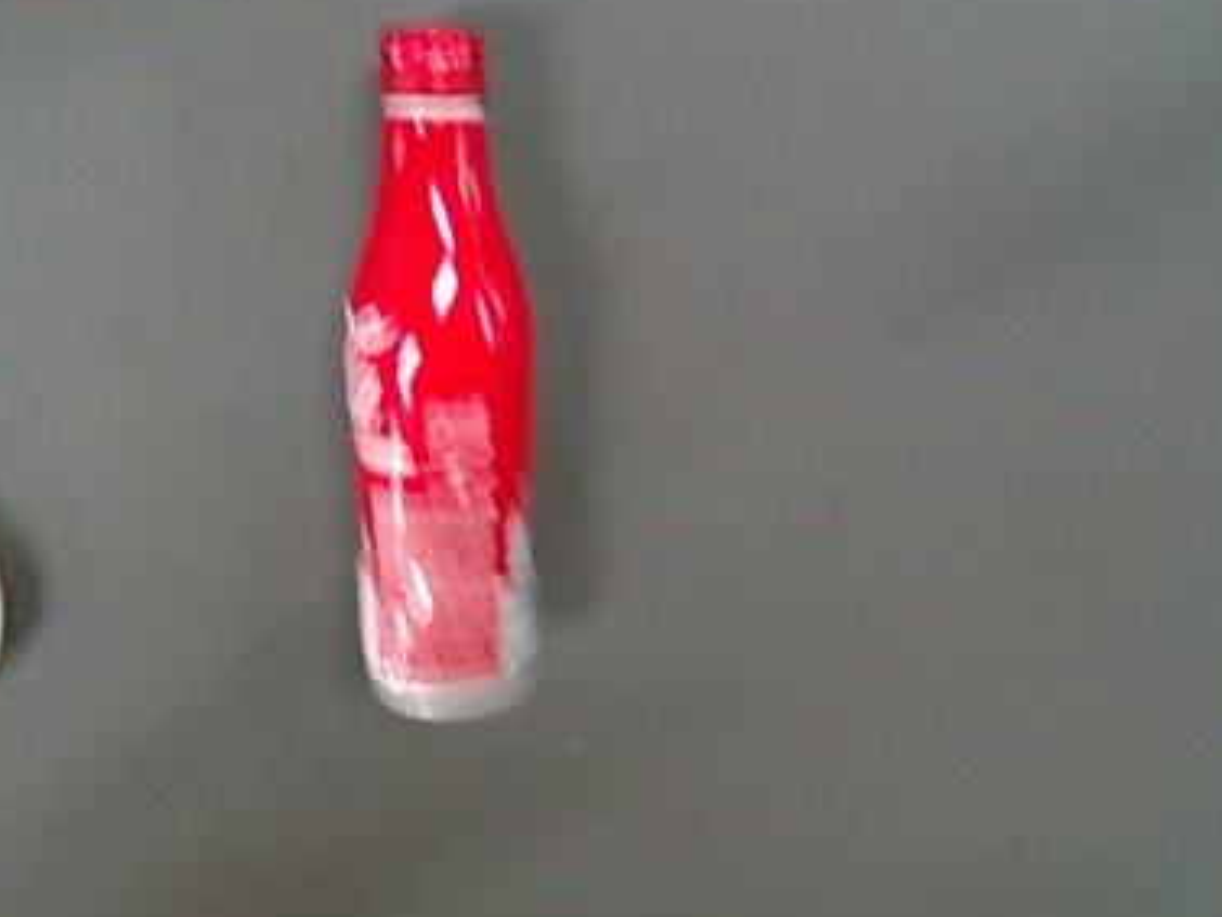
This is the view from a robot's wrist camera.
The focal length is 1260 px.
Measured across, the coke bottle @ (440, 307) comes to 5.0 cm.
The maximum extent of the coke bottle @ (440, 307) is roughly 18.4 cm.
In camera coordinates, the coke bottle @ (440, 307) has a depth of 32.4 cm.
